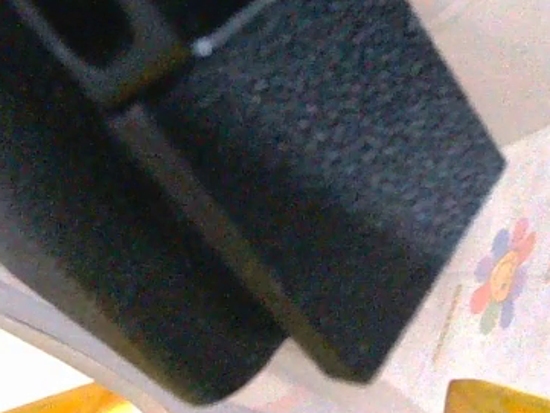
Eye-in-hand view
Prompt: Relative to the camera, is the spot at pixel (x=75, y=404) nearer than the spot at pixel (x=462, y=6)? Return a boolean.
Response: true

Prompt: distance camera the spot at pixel (x=529, y=363)
Response: 0.354m

Prompt: Of the spot at pixel (x=456, y=400) and the spot at pixel (x=454, y=66), which is a longer way from the camera?
Response: the spot at pixel (x=454, y=66)

Prompt: I'm checking: the spot at pixel (x=486, y=342) further than 0.26m from the camera? Return a boolean.
Response: true

Prompt: Depth reading at the spot at pixel (x=438, y=29)?
Response: 0.361m

Prompt: How far is the spot at pixel (x=486, y=342) from the spot at pixel (x=454, y=66)?
Response: 0.167m

Prompt: Kindly provide the distance between the spot at pixel (x=456, y=400) and the spot at pixel (x=462, y=6).
Response: 0.326m

